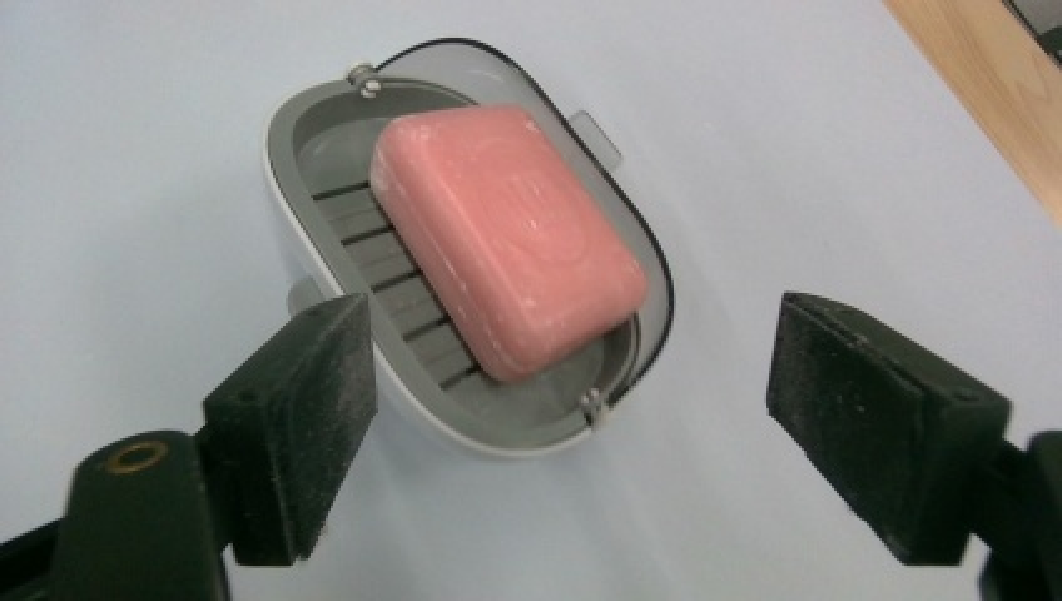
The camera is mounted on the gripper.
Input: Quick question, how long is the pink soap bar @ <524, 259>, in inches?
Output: 3.0
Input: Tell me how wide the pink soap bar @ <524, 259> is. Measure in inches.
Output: 2.1
